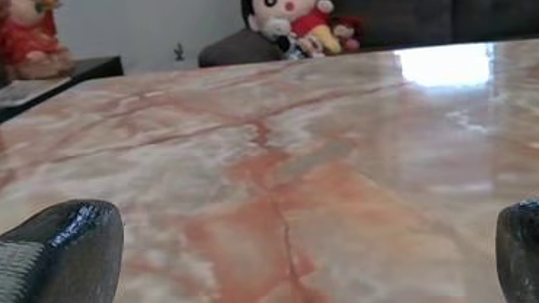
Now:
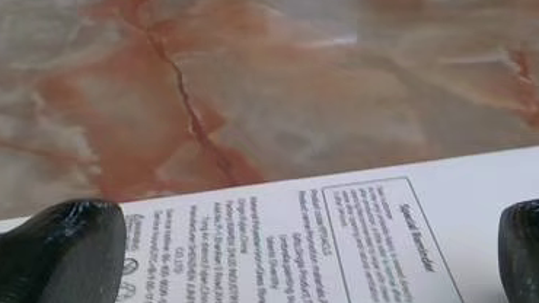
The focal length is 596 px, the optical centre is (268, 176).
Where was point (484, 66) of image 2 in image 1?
hidden
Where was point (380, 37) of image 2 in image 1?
[452, 208]
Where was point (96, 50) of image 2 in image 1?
[229, 204]
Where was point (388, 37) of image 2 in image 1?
[458, 208]
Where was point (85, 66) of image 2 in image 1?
[219, 216]
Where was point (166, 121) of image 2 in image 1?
[271, 264]
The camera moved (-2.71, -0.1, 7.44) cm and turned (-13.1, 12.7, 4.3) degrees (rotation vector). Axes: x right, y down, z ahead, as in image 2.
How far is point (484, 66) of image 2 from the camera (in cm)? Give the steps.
Same point in image 1: hidden, so can't triangulate
Depth ≈ 25.3 cm
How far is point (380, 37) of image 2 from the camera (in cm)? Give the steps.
Same point in image 1: (452, 208)
Lens distortion: small
Corrected for the turn = (452, 208) rotated by (13.1, -12.7, -4.3) degrees = (313, 63)
Parallax in x = 313 - 380 = -67 px
Pixels from centre = 313 - 268 = 45 px
Depth = (focal length · move right - pixels from centre · move ahead) / parallax = (596 · (-2.71) - 45 · 7.44) / (-67) = (-1615.16 - 334.8) / (-67) = -1949.96 / (-67) = 29.1 cm
